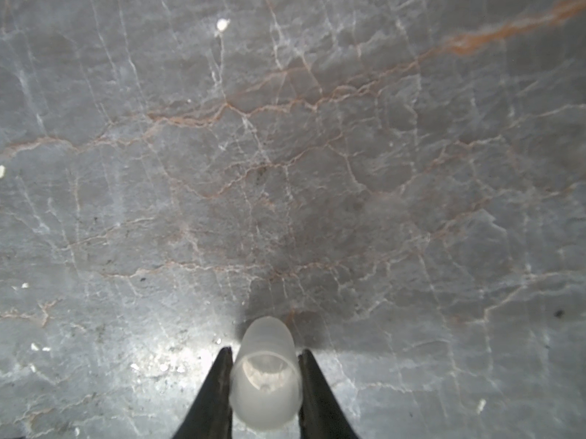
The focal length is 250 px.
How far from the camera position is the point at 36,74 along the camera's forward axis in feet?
0.282

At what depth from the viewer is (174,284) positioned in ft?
0.327

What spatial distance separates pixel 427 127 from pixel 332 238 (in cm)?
5.2

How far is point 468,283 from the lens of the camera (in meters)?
0.105

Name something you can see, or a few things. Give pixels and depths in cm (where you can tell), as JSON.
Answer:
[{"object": "table", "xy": [312, 171], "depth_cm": 9.6}, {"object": "small translucent cap", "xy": [266, 383]}]

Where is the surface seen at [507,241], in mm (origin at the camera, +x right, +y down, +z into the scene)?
(81, 8, 103)

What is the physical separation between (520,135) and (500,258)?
4.3 cm

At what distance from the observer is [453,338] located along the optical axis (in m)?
0.108

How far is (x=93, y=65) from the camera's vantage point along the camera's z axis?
8.7 centimetres

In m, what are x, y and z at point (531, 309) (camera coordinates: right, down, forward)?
(0.093, 0.033, 0.107)

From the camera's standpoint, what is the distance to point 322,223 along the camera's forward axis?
0.099m

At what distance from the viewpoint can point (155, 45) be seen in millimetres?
87

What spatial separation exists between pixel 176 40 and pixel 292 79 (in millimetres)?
45

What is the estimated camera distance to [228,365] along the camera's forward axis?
0.080 metres

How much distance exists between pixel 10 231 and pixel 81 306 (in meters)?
0.042
